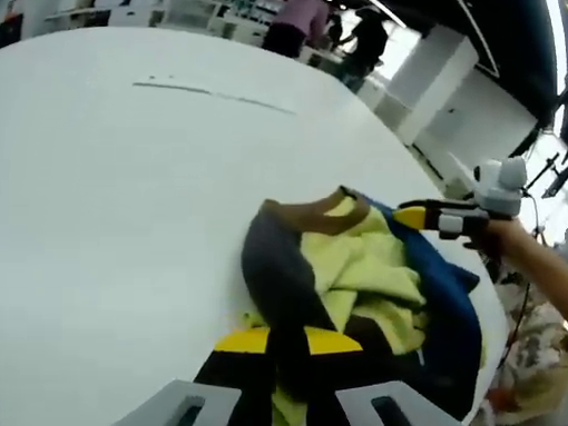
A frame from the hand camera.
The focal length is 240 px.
When the crumpled garment seen at column 354, row 261 and the spot at pixel column 451, row 61 are compared by distance to the camera, the closer is the crumpled garment seen at column 354, row 261.
The camera sees the spot at pixel column 163, row 160 at a depth of 8.0 in.
From where the picture was taken, the spot at pixel column 240, row 213 is about 8.0 in away.
The spot at pixel column 208, row 317 sits 5.3 in from the camera.
From the look of it, the spot at pixel column 146, row 283 is 5.1 in from the camera.
